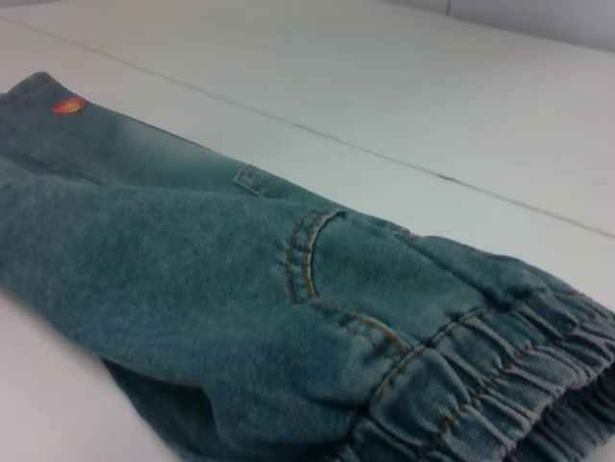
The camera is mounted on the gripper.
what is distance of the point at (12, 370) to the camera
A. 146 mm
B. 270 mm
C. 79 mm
B

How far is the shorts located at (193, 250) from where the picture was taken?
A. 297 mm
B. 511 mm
A

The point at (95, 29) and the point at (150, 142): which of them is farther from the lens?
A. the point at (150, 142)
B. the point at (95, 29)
B

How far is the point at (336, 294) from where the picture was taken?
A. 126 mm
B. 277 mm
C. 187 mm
B

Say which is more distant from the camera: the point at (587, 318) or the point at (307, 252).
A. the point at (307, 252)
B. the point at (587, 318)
A

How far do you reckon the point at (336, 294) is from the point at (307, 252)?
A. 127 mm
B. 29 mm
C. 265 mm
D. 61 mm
B

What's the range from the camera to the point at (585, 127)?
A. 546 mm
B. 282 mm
A

